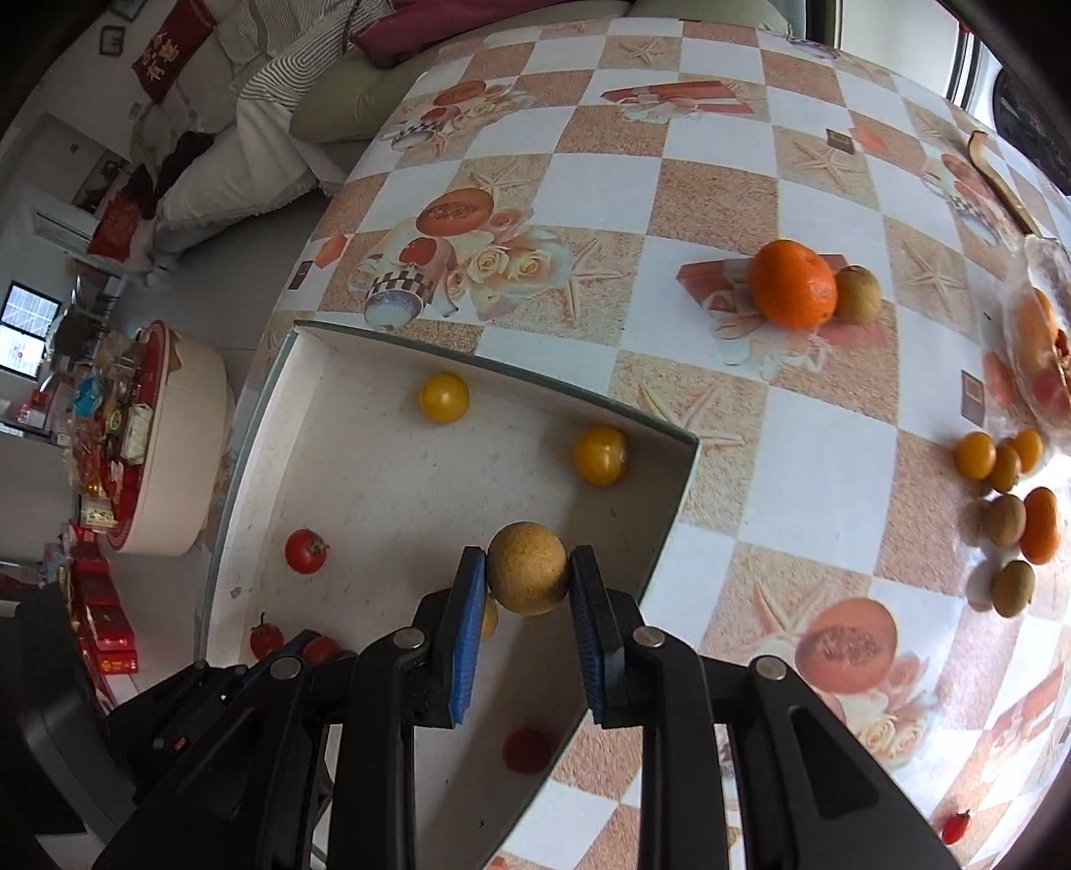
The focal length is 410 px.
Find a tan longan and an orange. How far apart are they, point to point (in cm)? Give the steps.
Tan longan: at (527, 569), depth ≈ 10.7 cm
Orange: at (794, 283), depth ≈ 12.0 cm
Offset in the image plane ≈ 13.8 cm
Depth offset = 12.0 - 10.7 = 1.3 cm
Straight-line distance = sqrt(offset in the image plane^2 + depth offset^2) = sqrt(13.8^2 + 1.3^2) = 13.9 cm
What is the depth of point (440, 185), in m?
0.226
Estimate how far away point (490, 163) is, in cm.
21.6
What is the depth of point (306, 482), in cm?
20.9
